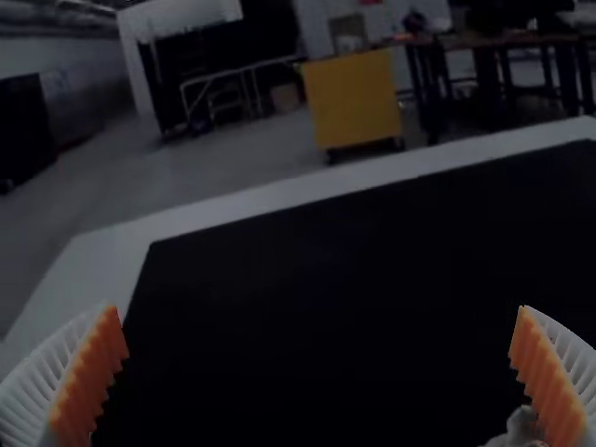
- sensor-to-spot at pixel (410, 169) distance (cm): 96.8
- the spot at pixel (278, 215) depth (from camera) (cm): 87.1
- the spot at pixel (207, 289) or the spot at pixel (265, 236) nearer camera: spot at pixel (207, 289)
